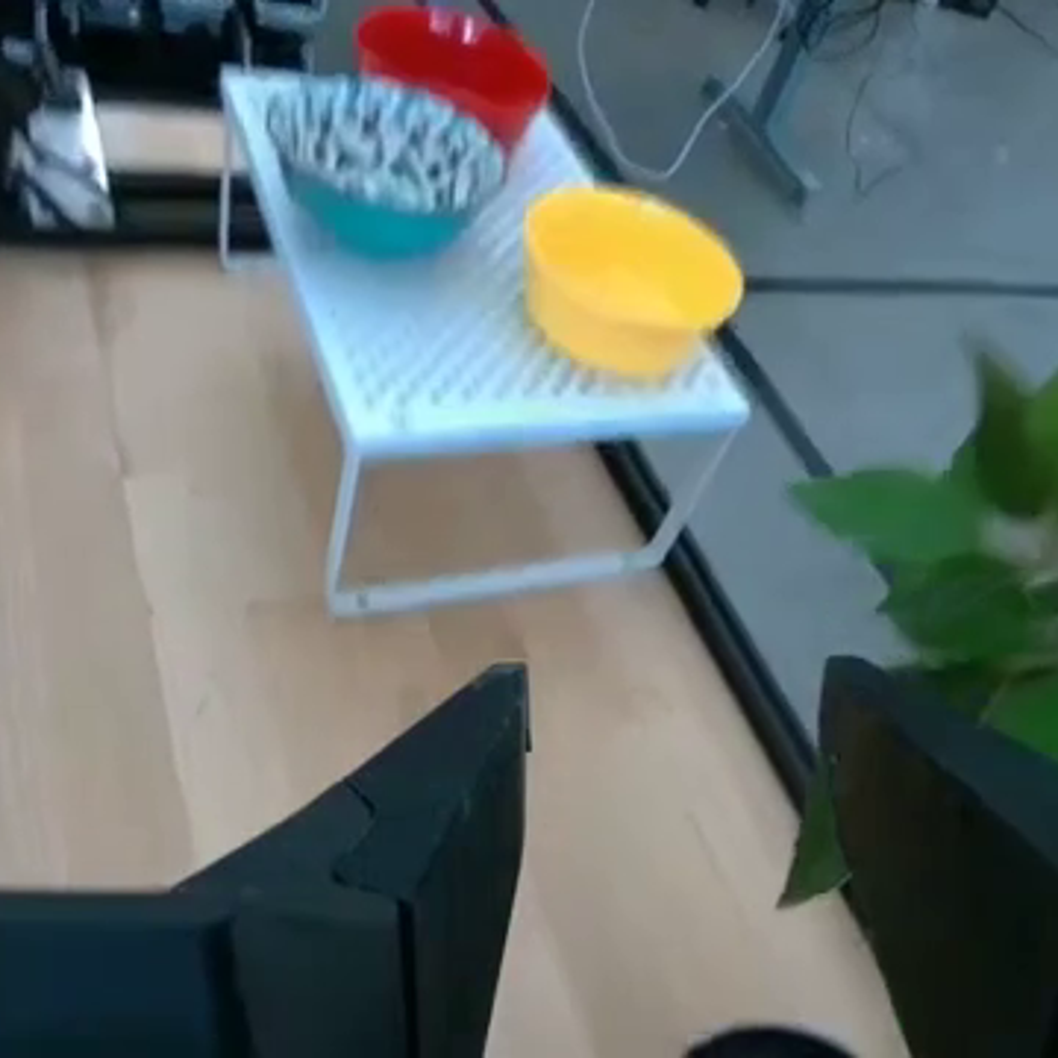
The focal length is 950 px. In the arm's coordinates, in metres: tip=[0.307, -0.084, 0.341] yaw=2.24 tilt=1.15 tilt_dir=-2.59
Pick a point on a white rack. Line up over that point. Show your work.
White rack: at (509, 371)
Spot straight below the gripper: below the image
Offset right in the image ≈ 0.007 m
Offset up in the image ≈ 0.327 m
Image right, in the arm's axes = (cos(yaw), sin(yaw)) = (cos(2.24), sin(2.24)) = (-0.620, 0.784)
Image up, in the arm's axes = (-sin(yaw), cos(yaw)) = (-0.784, -0.620)
Move = offset right * image right + offset up * image up = 0.007 * (-0.620, 0.784) + 0.327 * (-0.784, -0.620) = (-0.261, -0.197) m
Target = tip + move = (0.307, -0.084) + (-0.261, -0.197) = (0.046, -0.281) m
Length of the move = sqrt((-0.261)^2 + (-0.197)^2) = 0.327 m
Lined up before moving (within 0.02 m)? 0.327 >= 0.02, so no
